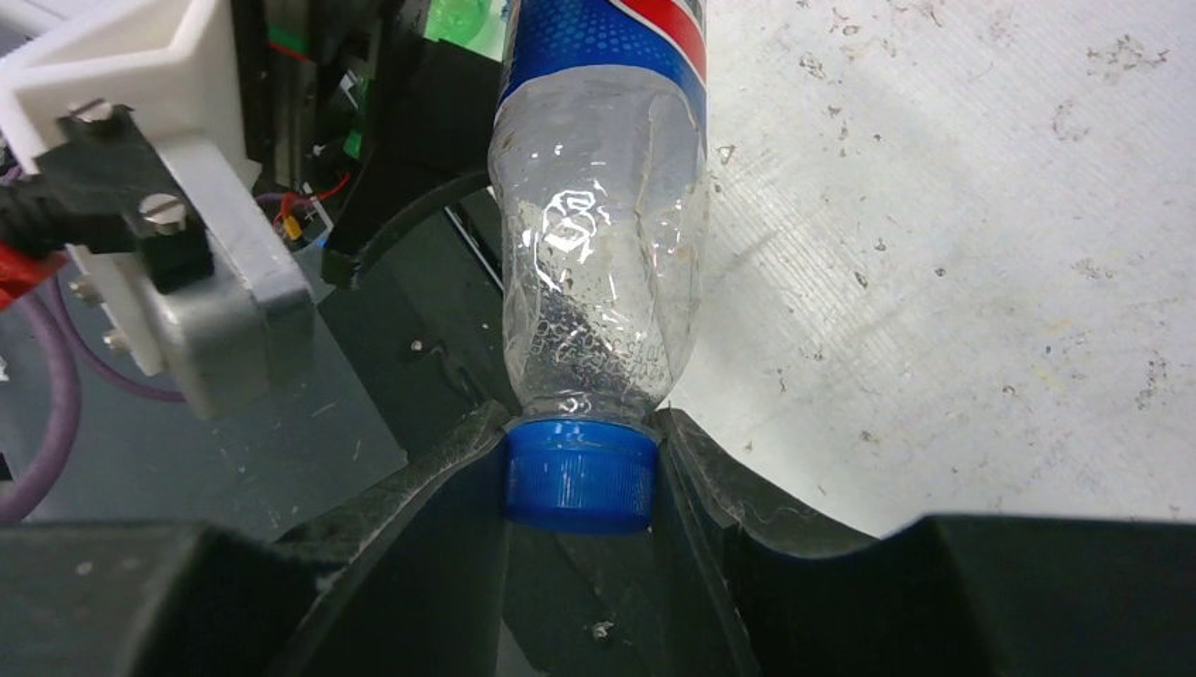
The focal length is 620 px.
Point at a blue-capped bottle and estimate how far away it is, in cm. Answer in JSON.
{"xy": [600, 126], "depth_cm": 13.1}
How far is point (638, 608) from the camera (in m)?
0.40
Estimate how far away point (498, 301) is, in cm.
45.1
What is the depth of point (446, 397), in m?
0.45
